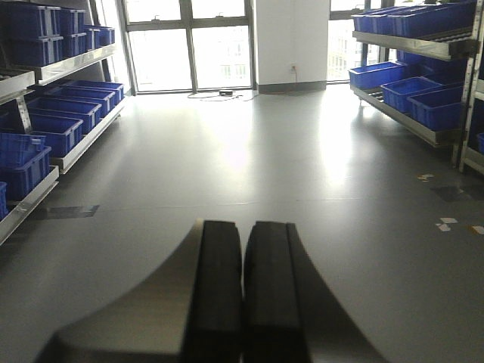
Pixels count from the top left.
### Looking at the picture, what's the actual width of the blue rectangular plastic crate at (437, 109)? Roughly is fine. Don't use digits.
One foot

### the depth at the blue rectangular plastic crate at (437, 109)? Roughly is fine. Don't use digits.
Eight feet

